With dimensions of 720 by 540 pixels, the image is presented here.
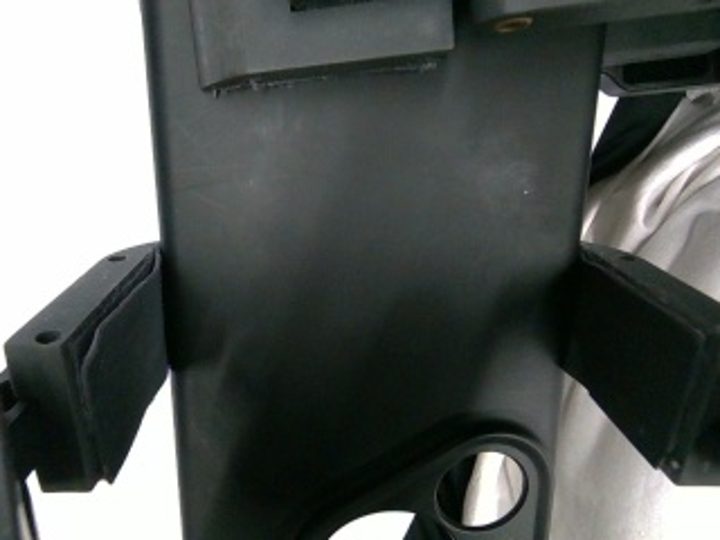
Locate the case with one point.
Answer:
(365, 226)

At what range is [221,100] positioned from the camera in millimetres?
73

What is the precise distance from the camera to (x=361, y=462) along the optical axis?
0.293 ft

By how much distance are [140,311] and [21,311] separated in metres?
0.130

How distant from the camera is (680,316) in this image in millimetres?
68

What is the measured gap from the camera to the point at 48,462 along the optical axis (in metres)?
0.063

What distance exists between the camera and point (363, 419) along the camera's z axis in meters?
0.087

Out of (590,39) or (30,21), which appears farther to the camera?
(30,21)

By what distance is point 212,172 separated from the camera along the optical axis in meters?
0.075

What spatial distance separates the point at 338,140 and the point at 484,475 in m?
0.267

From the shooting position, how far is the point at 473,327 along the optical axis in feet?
0.280

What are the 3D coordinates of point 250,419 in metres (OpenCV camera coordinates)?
(-0.019, 0.026, 0.085)

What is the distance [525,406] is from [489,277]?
27mm

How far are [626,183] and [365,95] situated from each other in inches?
10.08

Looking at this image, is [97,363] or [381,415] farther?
[381,415]

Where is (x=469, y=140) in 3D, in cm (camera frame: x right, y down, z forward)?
(1.7, -2.0, 7.7)

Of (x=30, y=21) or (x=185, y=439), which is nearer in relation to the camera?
(x=185, y=439)

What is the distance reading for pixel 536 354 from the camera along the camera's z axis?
90mm
